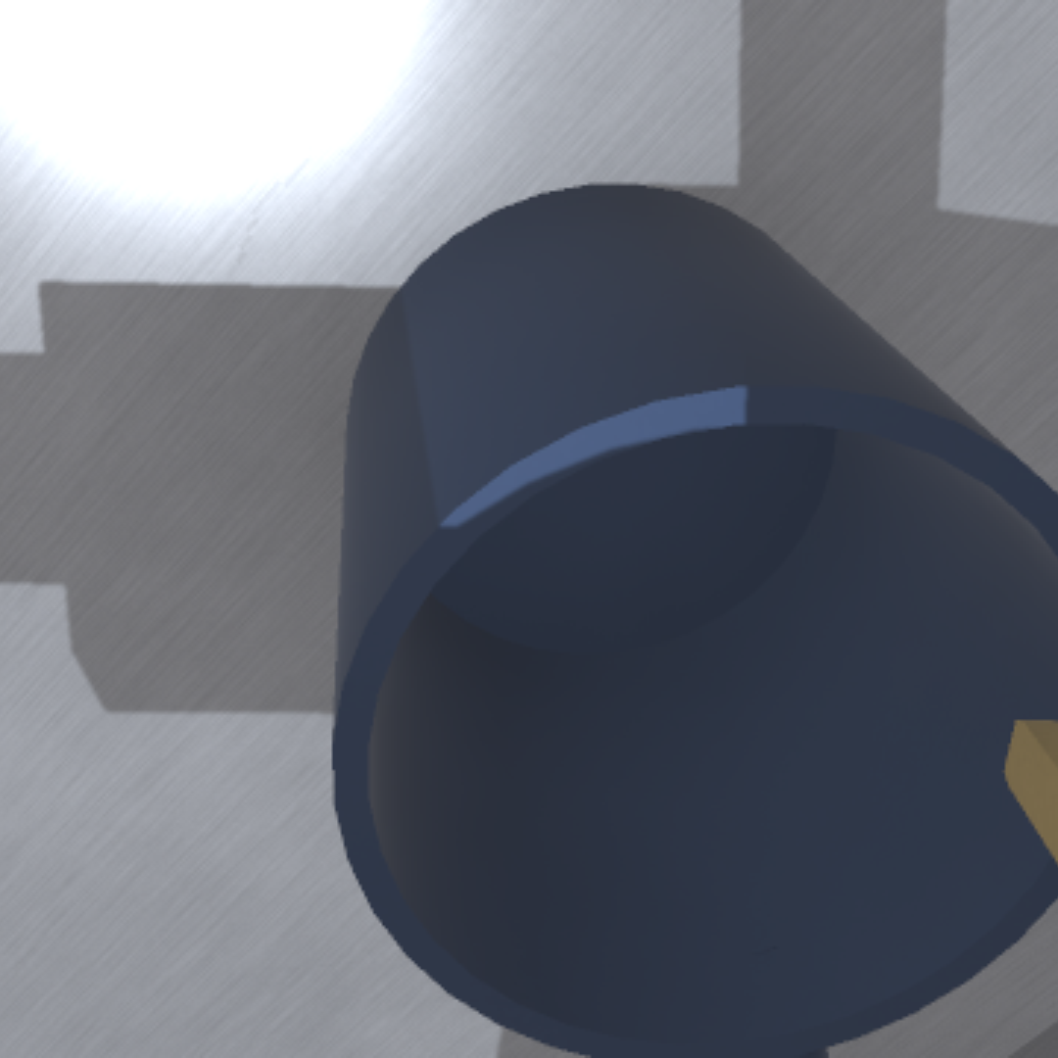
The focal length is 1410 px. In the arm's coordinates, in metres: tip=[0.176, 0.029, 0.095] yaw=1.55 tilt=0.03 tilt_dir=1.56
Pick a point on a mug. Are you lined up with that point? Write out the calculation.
Mug: pixel (692, 642)
Spot straight below the gripper: (374, 714)
Gap right in the picture: about 0.045 m
Gap up in the picture: about -0.032 m, after correcting for the viewing angle (in raw pixels, the point is above the landing spot)
Picture right, in the arm's axes = (cos(yaw), sin(yaw)) = (cos(1.55), sin(1.55)) = (0.021, 1.000)
Picture up, in the arm's axes = (-sin(yaw), cos(yaw)) = (-1.000, 0.021)
Move = gap right * picture right + gap up * picture up = 0.045 * (0.021, 1.000) + (-0.032) * (-1.000, 0.021) = (0.033, 0.044) m
New position = tip + move = (0.176, 0.029) + (0.033, 0.044) = (0.209, 0.073) m
Length of the move = sqrt(0.033^2 + 0.044^2) = 0.055 m
Lined up (within 0.02 m)? 0.055 >= 0.02, so no
